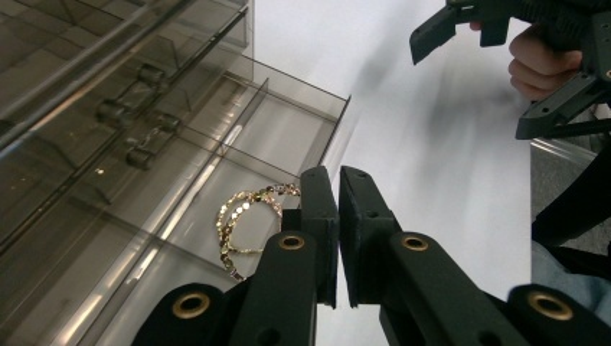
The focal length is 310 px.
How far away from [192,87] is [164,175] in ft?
0.213

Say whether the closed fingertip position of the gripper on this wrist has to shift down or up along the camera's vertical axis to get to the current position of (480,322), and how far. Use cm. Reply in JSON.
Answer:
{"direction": "down", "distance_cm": 1.6}

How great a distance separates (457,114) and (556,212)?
0.946 ft

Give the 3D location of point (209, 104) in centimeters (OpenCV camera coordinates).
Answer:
(-7.6, -5.4, 24.7)

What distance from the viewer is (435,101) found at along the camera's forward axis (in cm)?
29.2

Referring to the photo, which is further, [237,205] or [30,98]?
[237,205]

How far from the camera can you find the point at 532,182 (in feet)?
3.691

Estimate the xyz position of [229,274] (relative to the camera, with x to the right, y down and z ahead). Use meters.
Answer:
(-0.045, 0.060, 0.186)

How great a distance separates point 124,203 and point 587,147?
5.442 feet

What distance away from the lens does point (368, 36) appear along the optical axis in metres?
0.325

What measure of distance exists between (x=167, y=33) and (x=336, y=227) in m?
0.126

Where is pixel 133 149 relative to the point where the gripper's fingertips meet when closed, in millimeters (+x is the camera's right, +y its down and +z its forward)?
(-95, -19, 41)

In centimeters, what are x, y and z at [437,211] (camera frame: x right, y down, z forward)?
(9.8, 2.8, 23.2)

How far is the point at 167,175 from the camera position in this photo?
8.32 inches

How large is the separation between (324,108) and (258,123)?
0.181 ft

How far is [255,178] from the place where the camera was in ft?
0.727

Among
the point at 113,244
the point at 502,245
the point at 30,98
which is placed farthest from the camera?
the point at 502,245

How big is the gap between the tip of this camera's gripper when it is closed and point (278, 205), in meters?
0.103

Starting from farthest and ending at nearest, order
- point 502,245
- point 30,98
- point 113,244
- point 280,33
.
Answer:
point 280,33, point 502,245, point 113,244, point 30,98

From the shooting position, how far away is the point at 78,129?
12.0cm

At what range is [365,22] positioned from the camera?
33.8 cm

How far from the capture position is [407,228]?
0.221 m

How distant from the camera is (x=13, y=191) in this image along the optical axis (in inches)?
4.16

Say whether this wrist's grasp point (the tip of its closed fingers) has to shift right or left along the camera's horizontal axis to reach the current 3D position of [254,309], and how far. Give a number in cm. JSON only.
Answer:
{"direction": "left", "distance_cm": 1.8}

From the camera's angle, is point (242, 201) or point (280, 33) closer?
point (242, 201)

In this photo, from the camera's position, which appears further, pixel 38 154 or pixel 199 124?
pixel 199 124

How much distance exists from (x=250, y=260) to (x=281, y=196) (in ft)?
0.158
